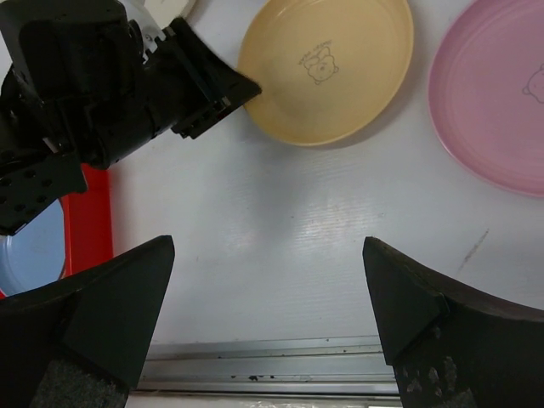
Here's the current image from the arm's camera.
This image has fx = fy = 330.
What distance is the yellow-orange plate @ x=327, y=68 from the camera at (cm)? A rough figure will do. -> Roughly 37 cm.
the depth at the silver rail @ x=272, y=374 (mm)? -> Looks like 390 mm.
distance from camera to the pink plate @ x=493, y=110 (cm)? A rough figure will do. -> About 30 cm.
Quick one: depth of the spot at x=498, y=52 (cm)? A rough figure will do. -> 30 cm, roughly.
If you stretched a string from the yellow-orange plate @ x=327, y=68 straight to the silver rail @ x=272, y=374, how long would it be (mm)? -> 359 mm or so.
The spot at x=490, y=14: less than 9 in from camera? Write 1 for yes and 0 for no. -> 0
